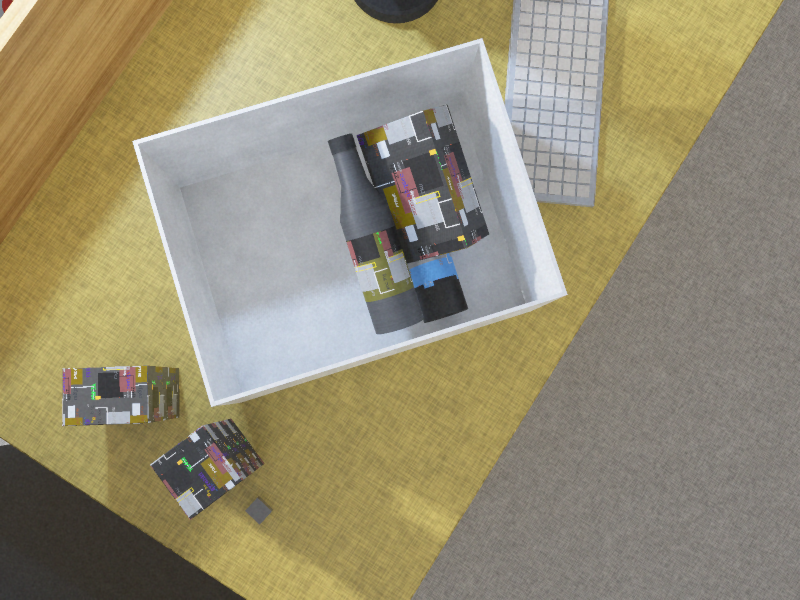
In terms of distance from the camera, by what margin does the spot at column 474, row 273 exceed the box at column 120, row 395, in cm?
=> 19.1cm.
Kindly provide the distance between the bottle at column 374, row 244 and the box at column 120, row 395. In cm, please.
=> 33.0cm.
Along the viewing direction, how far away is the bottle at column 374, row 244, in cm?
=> 101.7cm.
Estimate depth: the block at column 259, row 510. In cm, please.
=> 113.5cm.
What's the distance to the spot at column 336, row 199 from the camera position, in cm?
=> 118.9cm.
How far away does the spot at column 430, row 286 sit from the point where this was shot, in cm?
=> 112.4cm.
